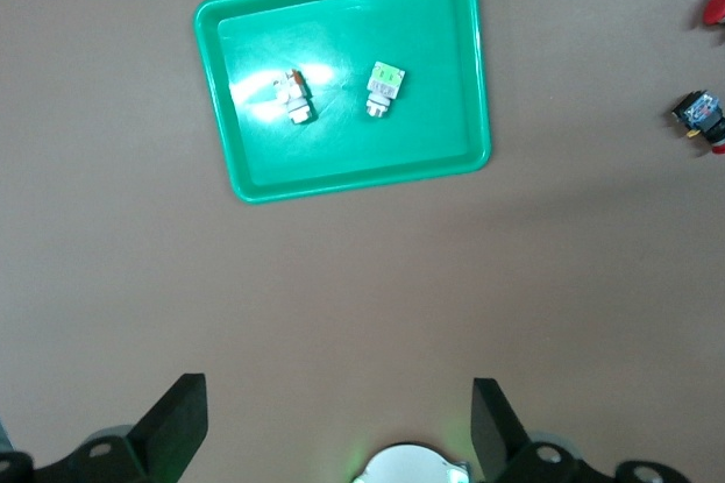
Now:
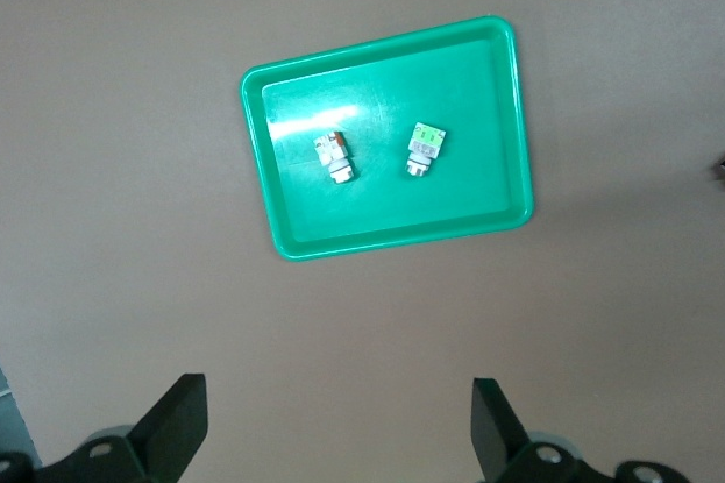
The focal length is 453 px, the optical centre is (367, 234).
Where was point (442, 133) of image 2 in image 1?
[402, 72]
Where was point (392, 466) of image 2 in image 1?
[352, 409]
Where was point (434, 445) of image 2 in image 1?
[393, 388]
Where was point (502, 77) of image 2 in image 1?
[462, 16]
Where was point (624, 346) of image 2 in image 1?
[575, 290]
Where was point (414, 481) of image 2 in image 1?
[373, 423]
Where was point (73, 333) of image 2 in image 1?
[25, 280]
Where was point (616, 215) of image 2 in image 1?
[571, 161]
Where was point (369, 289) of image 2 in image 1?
[328, 233]
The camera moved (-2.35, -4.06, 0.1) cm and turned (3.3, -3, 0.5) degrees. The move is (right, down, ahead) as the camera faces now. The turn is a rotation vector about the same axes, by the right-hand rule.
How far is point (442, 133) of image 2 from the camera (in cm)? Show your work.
In image 1: (402, 72)
Lens distortion: small
Without the rotation = (402, 72) rotated by (-3.3, 3, -0.5) degrees = (424, 100)
Parallax in y = 100 - 133 = -33 px
Pixels from centre = 100 - 234 = -134 px
Depth = (focal length * move down - pixels from centre * move ahead) / parallax = (453 * (-4.06) - (-134) * 0.1) / (-33) = (-1839.18 - (-13.4)) / (-33) = -1825.78 / (-33) = 55.3 cm
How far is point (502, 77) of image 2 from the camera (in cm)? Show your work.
In image 1: (462, 16)
Lens distortion: small
Without the rotation = (462, 16) rotated by (-3.3, 3, -0.5) degrees = (483, 44)
Parallax in y = 44 - 77 = -33 px
Pixels from centre = 44 - 234 = -190 px
Depth = (focal length * move down - pixels from centre * move ahead) / parallax = (453 * (-4.06) - (-190) * 0.1) / (-33) = (-1839.18 - (-19)) / (-33) = -1820.18 / (-33) = 55.2 cm
